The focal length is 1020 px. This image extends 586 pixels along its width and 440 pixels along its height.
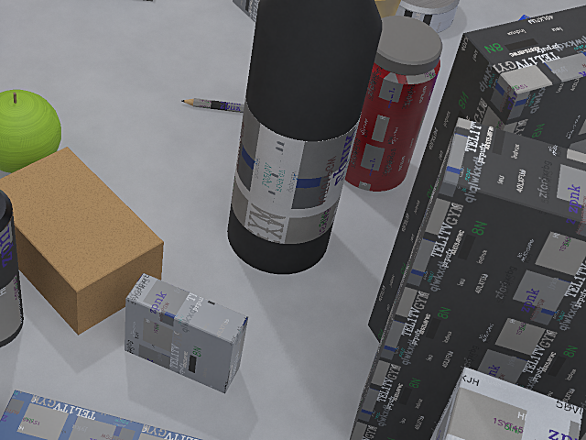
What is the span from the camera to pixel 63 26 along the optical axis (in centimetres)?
102.3

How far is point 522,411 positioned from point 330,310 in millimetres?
289

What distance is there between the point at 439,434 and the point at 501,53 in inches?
8.86

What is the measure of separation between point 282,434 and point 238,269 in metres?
0.156

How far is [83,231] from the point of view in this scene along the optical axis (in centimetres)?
77.9

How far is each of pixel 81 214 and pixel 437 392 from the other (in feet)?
1.019

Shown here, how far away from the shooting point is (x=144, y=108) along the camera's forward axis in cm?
96.0

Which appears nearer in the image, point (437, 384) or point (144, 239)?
point (437, 384)

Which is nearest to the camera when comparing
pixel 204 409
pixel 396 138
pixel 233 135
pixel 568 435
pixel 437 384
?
pixel 568 435

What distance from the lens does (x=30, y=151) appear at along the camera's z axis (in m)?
0.845

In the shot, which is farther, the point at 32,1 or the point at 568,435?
the point at 32,1

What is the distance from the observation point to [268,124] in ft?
2.410

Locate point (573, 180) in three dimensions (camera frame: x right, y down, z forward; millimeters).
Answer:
(151, -21, 546)

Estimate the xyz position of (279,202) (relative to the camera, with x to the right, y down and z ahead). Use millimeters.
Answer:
(-10, -14, 784)

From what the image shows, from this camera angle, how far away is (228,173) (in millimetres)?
919

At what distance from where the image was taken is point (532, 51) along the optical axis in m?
0.602

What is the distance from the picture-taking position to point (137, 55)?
3.311 feet
